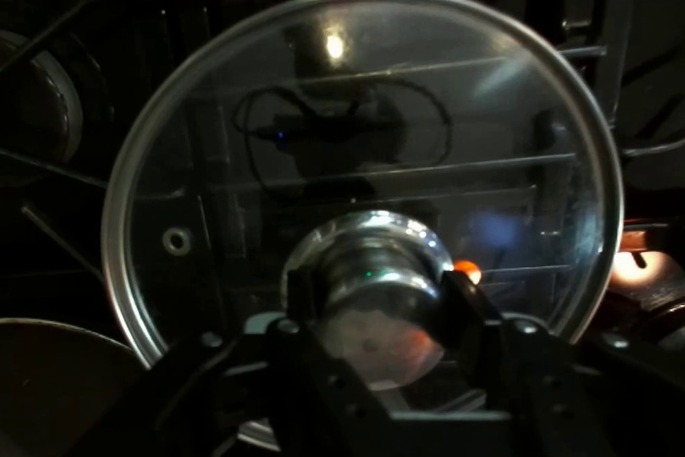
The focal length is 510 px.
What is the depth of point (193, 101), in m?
0.169
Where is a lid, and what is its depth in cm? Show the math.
Pixel: (398, 105)
Edge pixels: (108, 189), (617, 158)
Apparent size = √((617 - 108)² + (189 - 158)²) = 510 px
Physical size ≈ 17.5 cm
Depth = focal length × physical size / apparent size = 510 × 17.5 / 510 = 17.5 cm
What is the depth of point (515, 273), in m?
0.201
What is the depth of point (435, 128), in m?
0.179
